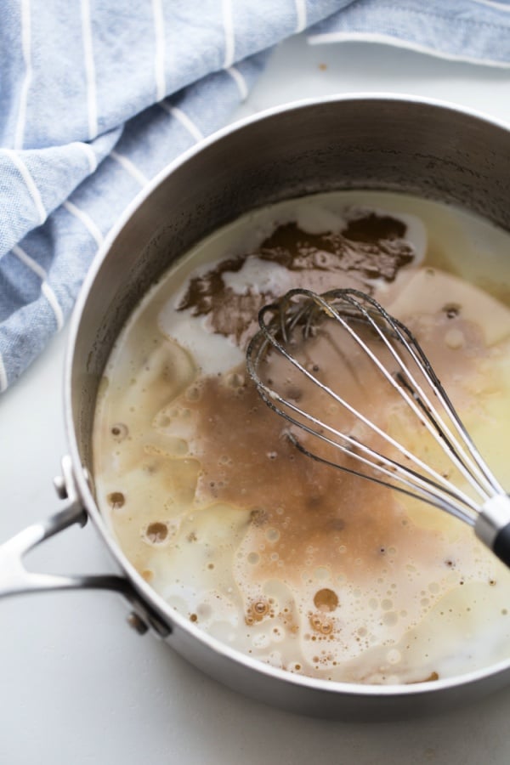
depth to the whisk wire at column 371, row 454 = 49.6 cm
